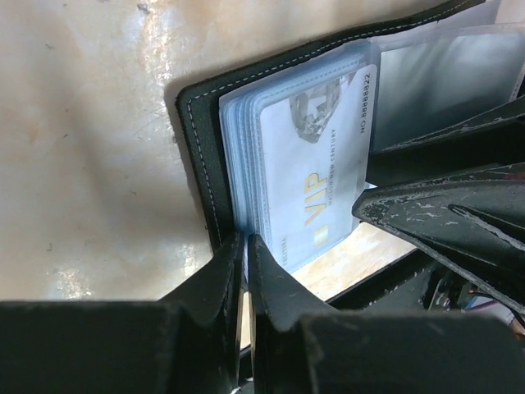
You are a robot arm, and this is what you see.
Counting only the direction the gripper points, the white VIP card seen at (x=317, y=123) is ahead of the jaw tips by 24mm.
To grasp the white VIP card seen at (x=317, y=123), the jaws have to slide right.
